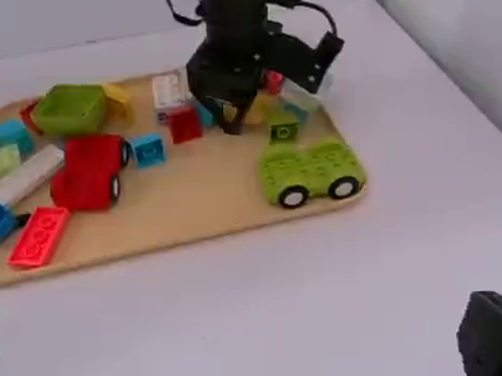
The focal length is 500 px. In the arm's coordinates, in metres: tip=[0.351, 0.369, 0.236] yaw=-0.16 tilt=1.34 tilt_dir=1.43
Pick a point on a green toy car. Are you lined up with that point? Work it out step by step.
Green toy car: pixel (326, 169)
Where the gripper would land if it went straight down: below the picture
Error right in the picture ≈ 0.077 m
Error up in the picture ≈ 0.292 m
Picture right, in the arm's axes = (cos(yaw), sin(yaw)) = (cos(-0.16), sin(-0.16)) = (0.987, -0.159)
Picture up, in the arm's axes = (-sin(yaw), cos(yaw)) = (0.159, 0.987)
Move = error right × picture right + error up × picture up = 0.077 × (0.987, -0.159) + 0.292 × (0.159, 0.987) = (0.122, 0.276) m
New position = tip + move = (0.351, 0.369) + (0.122, 0.276) = (0.473, 0.645) m
Length of the move = √(0.122² + 0.276²) = 0.302 m
Lined up (within 0.02 m)? 0.302 ≥ 0.02, so no
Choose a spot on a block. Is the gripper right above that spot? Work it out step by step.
Block: pixel (33, 251)
Where the gripper would land if it went straight down: below the picture
Error right in the picture ≈ -0.185 m
Error up in the picture ≈ 0.220 m
Picture right, in the arm's axes = (cos(yaw), sin(yaw)) = (cos(-0.16), sin(-0.16)) = (0.987, -0.159)
Picture up, in the arm's axes = (-sin(yaw), cos(yaw)) = (0.159, 0.987)
Move = error right × picture right + error up × picture up = -0.185 × (0.987, -0.159) + 0.220 × (0.159, 0.987) = (-0.148, 0.247) m
New position = tip + move = (0.351, 0.369) + (-0.148, 0.247) = (0.203, 0.616) m
Length of the move = √((-0.148)² + 0.247²) = 0.288 m
Lined up (within 0.02 m)? 0.288 ≥ 0.02, so no
